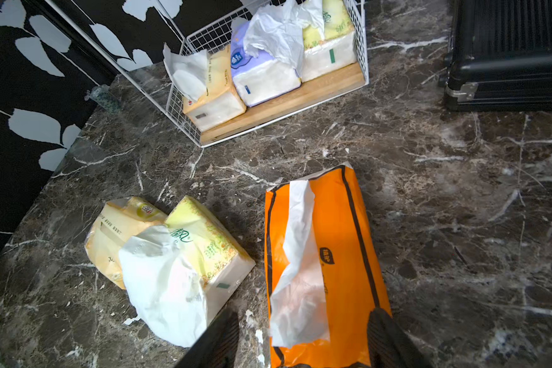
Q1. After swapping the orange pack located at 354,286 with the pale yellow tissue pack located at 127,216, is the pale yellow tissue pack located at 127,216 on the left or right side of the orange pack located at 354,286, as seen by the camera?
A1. right

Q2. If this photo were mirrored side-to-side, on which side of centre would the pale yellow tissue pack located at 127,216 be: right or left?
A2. right

